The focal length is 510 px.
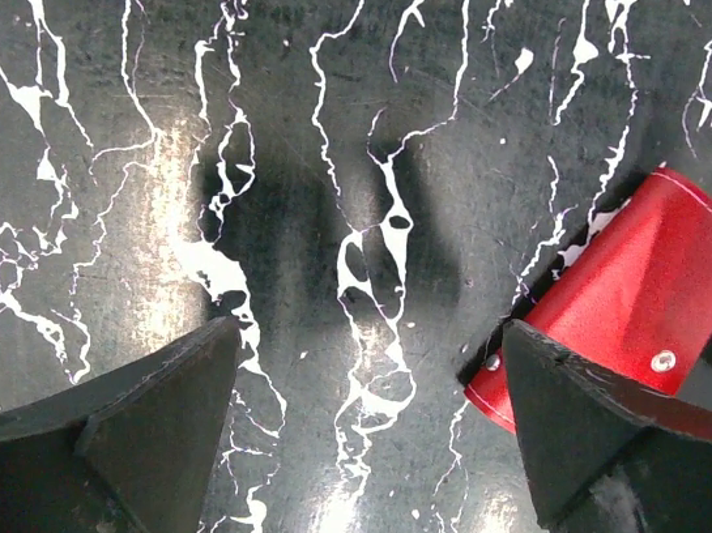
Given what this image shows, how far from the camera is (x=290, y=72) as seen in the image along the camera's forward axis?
155 millimetres

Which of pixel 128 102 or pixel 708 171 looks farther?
pixel 708 171

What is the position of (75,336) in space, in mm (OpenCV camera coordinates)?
(-92, 23, 170)

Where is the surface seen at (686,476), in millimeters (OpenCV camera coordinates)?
(40, 25, 60)

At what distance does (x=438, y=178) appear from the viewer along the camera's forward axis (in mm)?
169

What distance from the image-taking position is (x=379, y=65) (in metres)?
0.16

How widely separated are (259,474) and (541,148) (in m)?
0.16

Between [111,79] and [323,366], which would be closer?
[111,79]

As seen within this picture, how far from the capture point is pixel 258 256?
6.67 inches

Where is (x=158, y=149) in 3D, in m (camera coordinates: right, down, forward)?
(-0.060, -0.036, 0.157)

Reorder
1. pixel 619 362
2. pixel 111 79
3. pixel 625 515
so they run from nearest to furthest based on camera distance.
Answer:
pixel 625 515
pixel 111 79
pixel 619 362

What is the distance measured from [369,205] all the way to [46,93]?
0.10 m

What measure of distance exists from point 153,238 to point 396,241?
0.08 meters

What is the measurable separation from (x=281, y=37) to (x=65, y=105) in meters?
0.07

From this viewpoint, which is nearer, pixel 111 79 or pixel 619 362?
pixel 111 79

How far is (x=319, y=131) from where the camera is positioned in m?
0.16

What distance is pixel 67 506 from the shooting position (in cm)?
6.9

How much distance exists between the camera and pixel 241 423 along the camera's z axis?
18.6 centimetres

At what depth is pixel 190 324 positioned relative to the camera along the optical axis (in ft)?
0.57

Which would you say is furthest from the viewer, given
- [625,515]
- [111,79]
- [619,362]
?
[619,362]

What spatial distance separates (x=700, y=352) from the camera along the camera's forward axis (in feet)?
0.65

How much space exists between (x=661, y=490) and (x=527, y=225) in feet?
0.40

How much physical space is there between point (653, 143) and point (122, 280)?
18.7 centimetres
